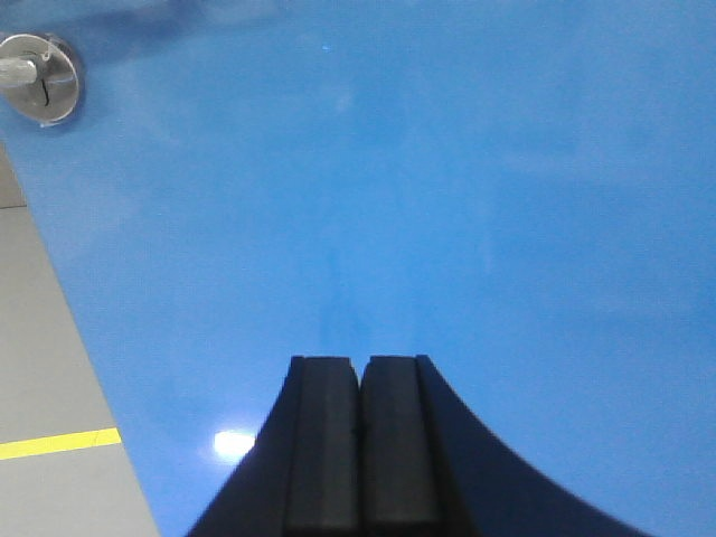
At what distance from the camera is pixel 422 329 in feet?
1.470

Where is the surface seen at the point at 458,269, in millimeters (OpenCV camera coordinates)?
(78, 15, 421)

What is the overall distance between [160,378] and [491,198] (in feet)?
1.005

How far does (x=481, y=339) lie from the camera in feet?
1.488

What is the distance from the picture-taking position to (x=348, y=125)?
1.200 ft

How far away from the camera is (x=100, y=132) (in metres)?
0.366

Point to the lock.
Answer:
(44, 82)

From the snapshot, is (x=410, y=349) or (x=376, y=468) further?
(x=410, y=349)

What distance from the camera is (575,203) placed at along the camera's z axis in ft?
1.296

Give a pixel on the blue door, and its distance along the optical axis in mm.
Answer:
[425, 190], 389 mm

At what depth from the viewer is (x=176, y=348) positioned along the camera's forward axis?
1.482 feet

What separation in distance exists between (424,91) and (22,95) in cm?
25.0

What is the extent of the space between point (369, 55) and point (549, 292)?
22.7 centimetres

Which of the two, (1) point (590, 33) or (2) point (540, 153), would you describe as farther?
(2) point (540, 153)

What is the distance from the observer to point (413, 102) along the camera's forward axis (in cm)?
35.9

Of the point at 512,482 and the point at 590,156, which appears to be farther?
the point at 590,156

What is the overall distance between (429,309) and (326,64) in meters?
0.202

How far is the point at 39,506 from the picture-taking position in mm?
1206

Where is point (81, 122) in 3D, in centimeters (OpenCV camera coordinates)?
(-17.9, -8.3, 36.3)
